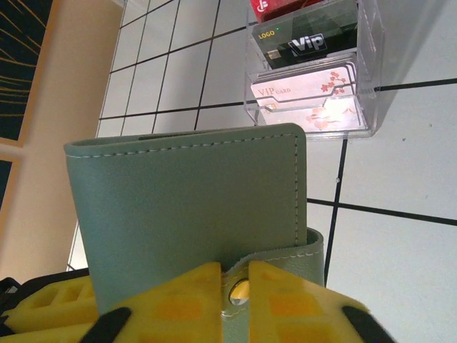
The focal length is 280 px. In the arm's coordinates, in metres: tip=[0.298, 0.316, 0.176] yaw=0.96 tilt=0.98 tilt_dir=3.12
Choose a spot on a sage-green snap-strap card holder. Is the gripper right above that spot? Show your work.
Sage-green snap-strap card holder: pixel (168, 204)
Going straight down, the gripper lands at: (373, 266)
Error right in the picture ≈ -0.004 m
Error up in the picture ≈ 0.022 m
Picture right, in the arm's axes = (cos(yaw), sin(yaw)) = (cos(0.96), sin(0.96)) = (0.574, 0.819)
Picture up, in the arm's axes = (-sin(yaw), cos(yaw)) = (-0.819, 0.574)
Move = error right · picture right + error up · picture up = -0.004 · (0.574, 0.819) + 0.022 · (-0.819, 0.574) = (-0.020, 0.009) m
Target = tip + move = (0.298, 0.316) + (-0.020, 0.009) = (0.278, 0.325) m
Distance to move = √((-0.020)² + 0.009²) = 0.022 m
Lined up (within 0.02 m)? 0.022 ≥ 0.02, so no
